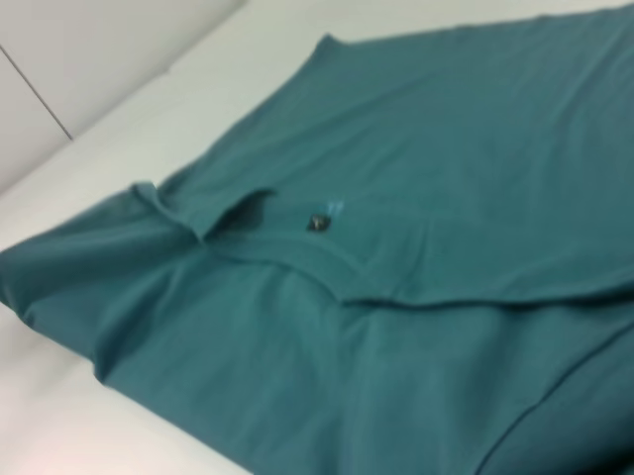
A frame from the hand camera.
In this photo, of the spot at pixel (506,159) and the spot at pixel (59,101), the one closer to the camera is the spot at pixel (506,159).
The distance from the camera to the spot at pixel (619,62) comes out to 0.447 metres.
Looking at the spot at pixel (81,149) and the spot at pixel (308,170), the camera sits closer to the spot at pixel (308,170).
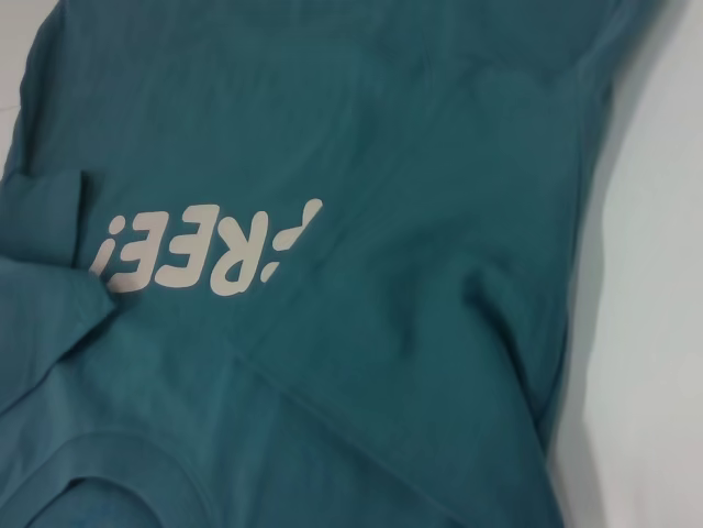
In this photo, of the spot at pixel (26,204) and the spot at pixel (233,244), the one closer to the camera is the spot at pixel (233,244).
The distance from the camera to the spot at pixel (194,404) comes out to 0.341 metres.
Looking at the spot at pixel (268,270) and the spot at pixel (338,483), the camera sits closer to the spot at pixel (338,483).
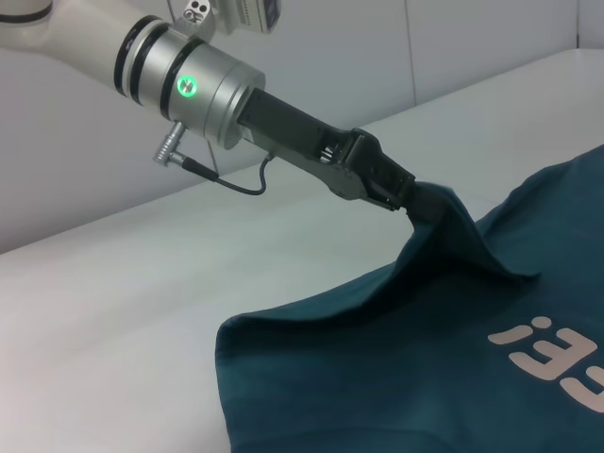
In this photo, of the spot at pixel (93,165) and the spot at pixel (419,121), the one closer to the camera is the spot at pixel (93,165).
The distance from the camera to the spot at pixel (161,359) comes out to 0.492 metres.
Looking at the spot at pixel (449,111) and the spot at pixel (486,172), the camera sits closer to the spot at pixel (486,172).
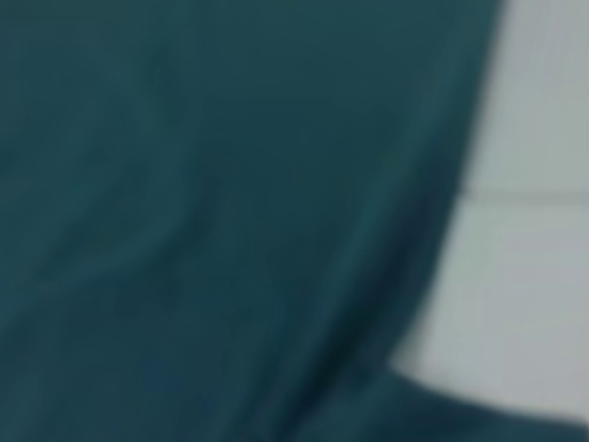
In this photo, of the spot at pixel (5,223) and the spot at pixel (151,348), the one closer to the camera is the spot at pixel (151,348).
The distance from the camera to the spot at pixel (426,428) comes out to 0.325 metres.
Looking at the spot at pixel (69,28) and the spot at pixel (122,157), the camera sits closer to the spot at pixel (122,157).
